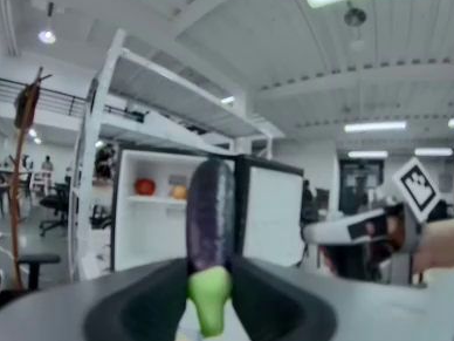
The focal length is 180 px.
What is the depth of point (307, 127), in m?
4.066
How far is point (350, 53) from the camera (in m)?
1.609
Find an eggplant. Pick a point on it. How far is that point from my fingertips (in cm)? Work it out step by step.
Where the fingertips would meet: at (217, 252), depth ~ 11.0 cm
Eggplant: at (206, 275), depth ~ 10.4 cm
Ahead = object depth - fingertip depth = 10.4 - 11.0 = -0.6 cm
Right of the fingertips ~ -0.7 cm
Down from the fingertips ~ 1.4 cm
Total distance = sqrt(ahead**2 + right**2 + down**2) = sqrt((-0.6)**2 + (-0.7)**2 + 1.4**2) = 1.7 cm
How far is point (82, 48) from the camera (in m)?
3.461
